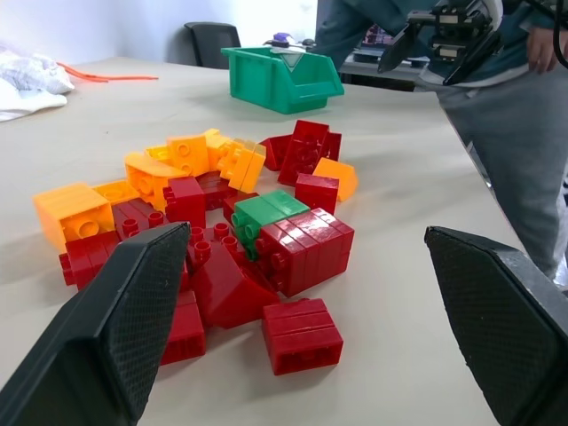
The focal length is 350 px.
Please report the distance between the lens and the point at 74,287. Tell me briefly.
In this image, the depth of the point at 74,287 is roughly 0.202 m.
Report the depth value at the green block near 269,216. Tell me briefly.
The range from the camera to the green block near 269,216 is 0.210 m.
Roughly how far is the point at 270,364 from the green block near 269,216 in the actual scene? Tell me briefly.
The straight-line distance between the point at 270,364 and the green block near 269,216 is 0.084 m.
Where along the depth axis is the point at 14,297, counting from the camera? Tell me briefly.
Along the camera's viewing axis, the point at 14,297 is 0.193 m out.
